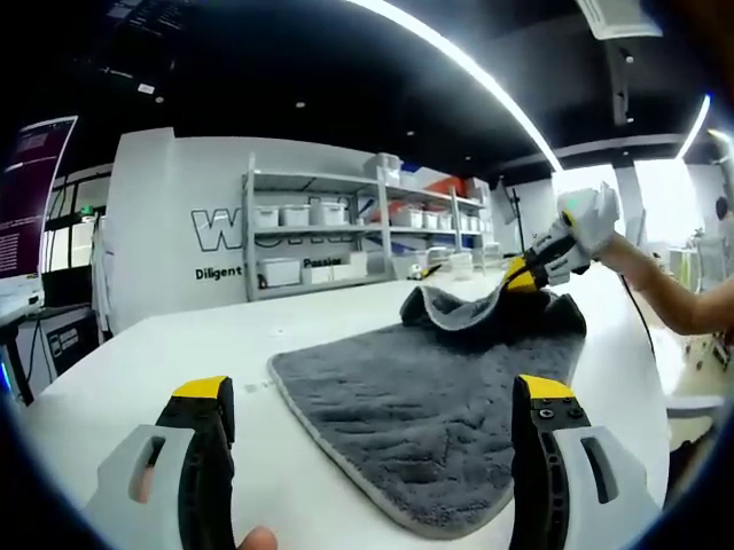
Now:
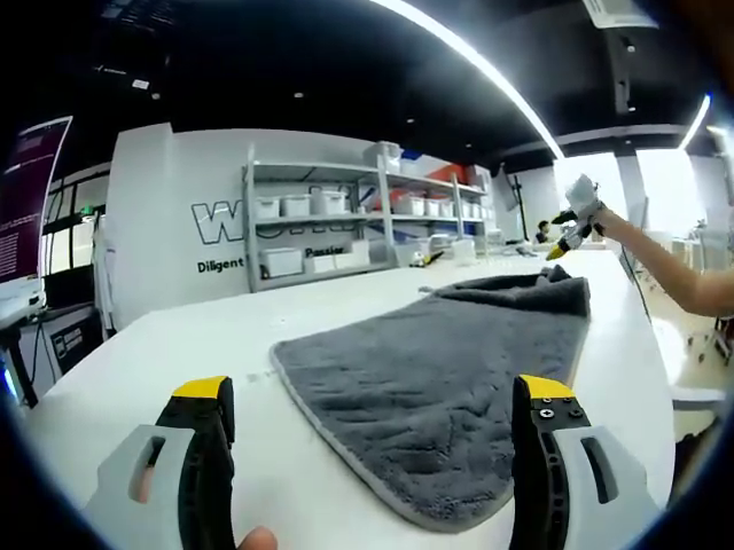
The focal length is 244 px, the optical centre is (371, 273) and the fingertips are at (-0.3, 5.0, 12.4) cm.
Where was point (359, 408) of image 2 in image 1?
[357, 420]
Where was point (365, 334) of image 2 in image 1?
[362, 347]
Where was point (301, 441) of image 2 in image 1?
[299, 451]
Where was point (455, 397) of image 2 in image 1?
[452, 410]
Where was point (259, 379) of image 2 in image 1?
[257, 390]
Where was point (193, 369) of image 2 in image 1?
[192, 372]
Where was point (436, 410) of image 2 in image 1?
[433, 423]
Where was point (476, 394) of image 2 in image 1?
[472, 408]
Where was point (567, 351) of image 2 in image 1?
[562, 364]
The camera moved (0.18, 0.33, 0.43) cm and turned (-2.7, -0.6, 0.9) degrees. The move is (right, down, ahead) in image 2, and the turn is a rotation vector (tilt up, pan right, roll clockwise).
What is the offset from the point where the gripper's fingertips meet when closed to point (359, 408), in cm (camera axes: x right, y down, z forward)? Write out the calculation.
In image 1: (357, 420)
Lens distortion: too large to triangulate
Estimated depth: about 16.5 cm
Right of the camera: about -0.9 cm
Down from the camera: about 10.3 cm
From the fingertips = (right, down, depth) - fingertips = (-0.9, 10.3, 16.5) - (-0.3, 5.0, 12.4) = (-0.6, 5.3, 4.1) cm
Is that point where the fingertips would close? no
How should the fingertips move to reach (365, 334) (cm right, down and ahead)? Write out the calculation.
In image 1: (362, 347)
Lens distortion: small
Without the rotation = (362, 347) rotated by (2.7, 0.6, -0.9) degrees = (366, 335)
Parallax in x = 366 - 365 = 1 px, too small to triangulate
Estimated depth: about 34.1 cm
Right of the camera = (x - centre x) * depth / focal length = (365 - 371) * 34.1 / 244 = -0.8 cm
Down from the camera = (y - centre y) * depth / focal length = (334 - 273) * 34.1 / 244 = 8.5 cm
From the fingertips = (right, down, depth) - fingertips = (-0.8, 8.5, 34.1) - (-0.3, 5.0, 12.4) = (-0.5, 3.5, 21.7) cm
Is that point where the fingertips would close? no
